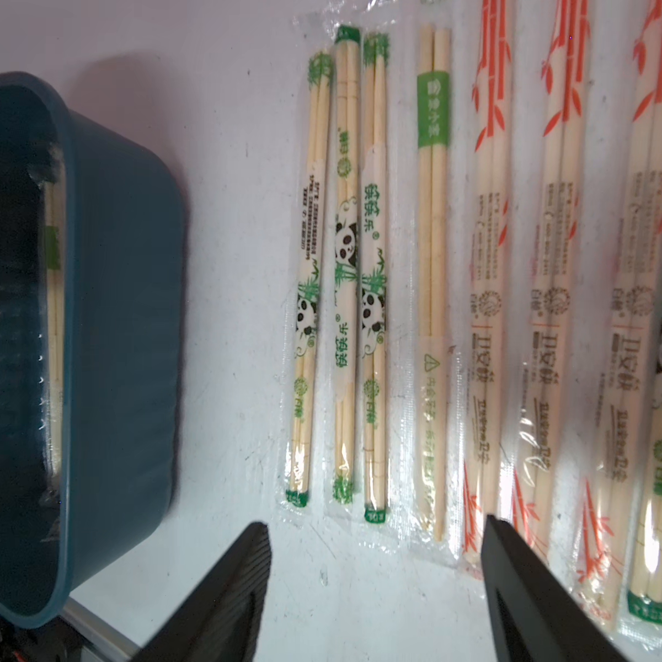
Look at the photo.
### Should you shift left or right to be lined up with the storage box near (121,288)?
Left

### Is the storage box beyond where the jaws end up after a 24 centimeters advance along their pointing direction?
No

